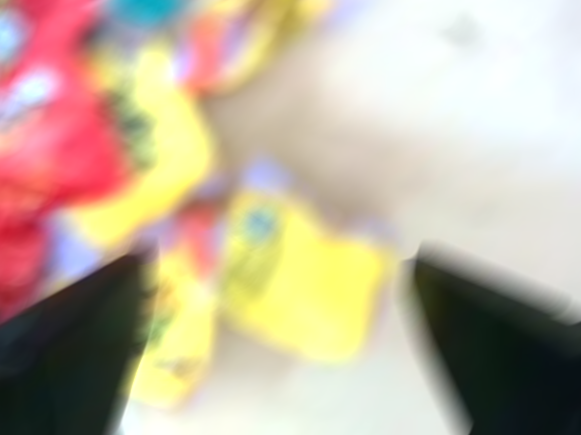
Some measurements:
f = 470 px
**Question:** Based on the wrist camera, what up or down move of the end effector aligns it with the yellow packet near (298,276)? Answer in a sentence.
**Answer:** In the gripper frame, the yellow packet near (298,276)'s up/down displacement from the approach line is 26 mm down.

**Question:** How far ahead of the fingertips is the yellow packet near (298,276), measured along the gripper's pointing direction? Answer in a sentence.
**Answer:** Ignoring sideways offset, the yellow packet near (298,276) is ahead of the fingertips along the approach axis by 39 mm.

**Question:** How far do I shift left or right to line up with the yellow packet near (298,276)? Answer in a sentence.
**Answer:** The TCP must translate sideways to align with the yellow packet near (298,276), by 9 mm right.

